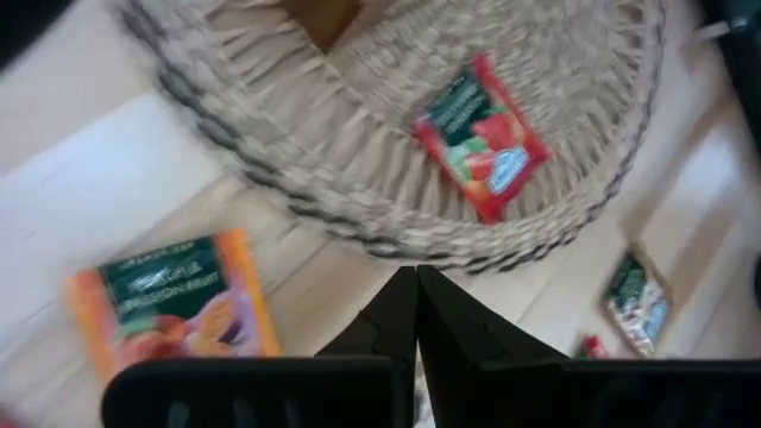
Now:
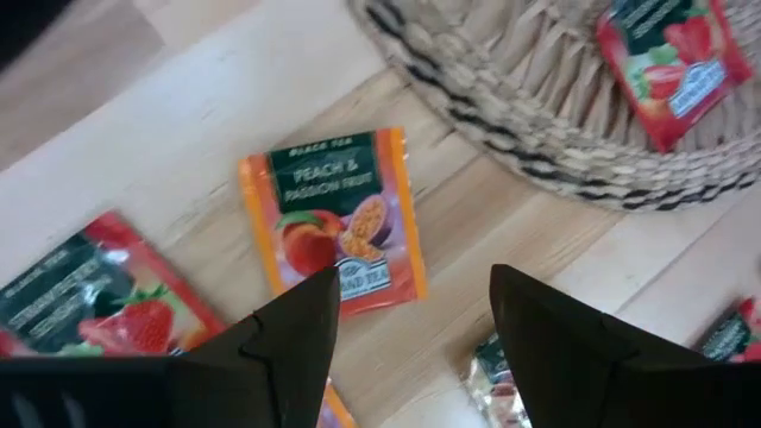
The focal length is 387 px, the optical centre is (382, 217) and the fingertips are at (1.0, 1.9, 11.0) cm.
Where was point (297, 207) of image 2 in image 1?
[138, 315]
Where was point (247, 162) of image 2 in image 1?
[77, 278]
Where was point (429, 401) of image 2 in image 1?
out of view
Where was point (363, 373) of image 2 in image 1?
out of view
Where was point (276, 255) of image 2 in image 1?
[115, 367]
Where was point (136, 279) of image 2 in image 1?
out of view
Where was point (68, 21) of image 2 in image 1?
out of view
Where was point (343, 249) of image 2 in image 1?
[191, 350]
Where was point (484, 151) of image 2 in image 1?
[330, 239]
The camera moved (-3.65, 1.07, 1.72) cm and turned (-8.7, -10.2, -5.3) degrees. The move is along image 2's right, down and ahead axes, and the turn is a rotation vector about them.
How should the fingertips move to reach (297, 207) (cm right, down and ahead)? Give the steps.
In image 1: (138, 315)
Lens distortion: small
With the camera's turn undone = (138, 315) rotated by (8.7, 10.2, 5.3) degrees = (225, 231)
Disparity in x = 225 - 297 = -72 px
Pixels from centre = 225 - 382 = -157 px
Depth = (focal length × move right - pixels from centre × move ahead) / disparity = (387 × (-3.65) - (-157) × 1.72) / (-72) = (-1412.55 - (-270.04)) / (-72) = -1142.51 / (-72) = 15.9 cm
Right of the camera = (x - centre x) × depth / focal length = (297 - 382) × 15.9 / 387 = -3.5 cm
Down from the camera = (y - centre y) × depth / focal length = (207 - 217) × 15.9 / 387 = -0.4 cm
Offset = (right, down, depth) - fingertips = (-3.5, -0.4, 15.9) - (1.0, 1.9, 11.0) = (-4.5, -2.3, 4.9) cm
Between the fingers? no
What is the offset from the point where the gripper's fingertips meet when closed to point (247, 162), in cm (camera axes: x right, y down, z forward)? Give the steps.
In image 1: (77, 278)
Lens distortion: small
With the camera's turn undone = (77, 278) rotated by (8.7, 10.2, 5.3) degrees = (176, 193)
Disparity in x = 176 - 247 = -71 px
Pixels from centre = 176 - 382 = -206 px
Depth = (focal length × move right - pixels from centre × move ahead) / disparity = (387 × (-3.65) - (-206) × 1.72) / (-71) = (-1412.55 - (-354.32)) / (-71) = -1058.23 / (-71) = 14.9 cm
Right of the camera = (x - centre x) × depth / focal length = (247 - 382) × 14.9 / 387 = -5.2 cm
Down from the camera = (y - centre y) × depth / focal length = (162 - 217) × 14.9 / 387 = -2.1 cm
Offset = (right, down, depth) - fingertips = (-5.2, -2.1, 14.9) - (1.0, 1.9, 11.0) = (-6.2, -4.0, 3.9) cm
Between the fingers? no
